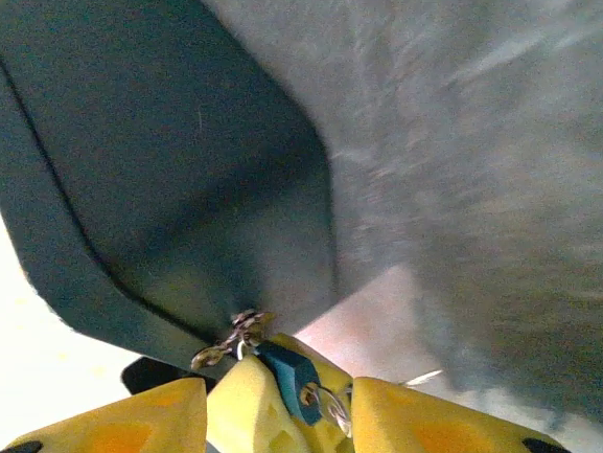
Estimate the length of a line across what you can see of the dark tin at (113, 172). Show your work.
Real size ≈ 7.2 cm
Opposite edges: (2, 215), (294, 102)
Size in pixels = sqrt((294 - 2)^2 + (215 - 102)^2) = 313 px
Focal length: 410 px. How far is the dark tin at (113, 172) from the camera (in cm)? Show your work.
Depth = focal length * real size / size in pixels = 410 * 7.2 / 313 = 9.4 cm
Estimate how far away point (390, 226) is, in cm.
9.4
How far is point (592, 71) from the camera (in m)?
0.03
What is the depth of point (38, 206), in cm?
9.1
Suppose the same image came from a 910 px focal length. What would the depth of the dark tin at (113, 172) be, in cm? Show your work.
Depth = focal length * real size / size in pixels = 910 * 7.2 / 313 = 20.9 cm
